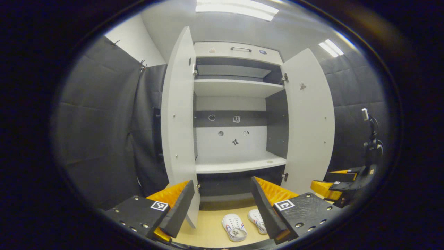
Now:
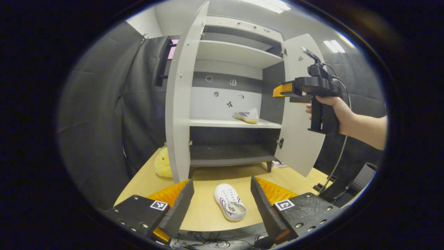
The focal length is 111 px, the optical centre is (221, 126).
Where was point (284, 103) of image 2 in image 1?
[288, 139]
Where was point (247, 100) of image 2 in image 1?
[253, 135]
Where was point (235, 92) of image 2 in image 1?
[240, 129]
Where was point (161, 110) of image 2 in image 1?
hidden
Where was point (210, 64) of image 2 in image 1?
[211, 102]
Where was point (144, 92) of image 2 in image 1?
[151, 129]
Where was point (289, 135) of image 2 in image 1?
[293, 168]
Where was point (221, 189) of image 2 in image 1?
[228, 218]
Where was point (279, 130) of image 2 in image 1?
[284, 165]
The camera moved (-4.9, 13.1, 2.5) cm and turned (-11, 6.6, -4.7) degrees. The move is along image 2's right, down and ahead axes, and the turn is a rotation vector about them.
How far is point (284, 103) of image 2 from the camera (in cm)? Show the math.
Same point in image 1: (288, 139)
Lens distortion: too large to triangulate
Depth ≈ 49.1 cm
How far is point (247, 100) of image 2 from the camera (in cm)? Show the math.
Same point in image 1: (253, 135)
Lens distortion: too large to triangulate
Depth ≈ 69.5 cm
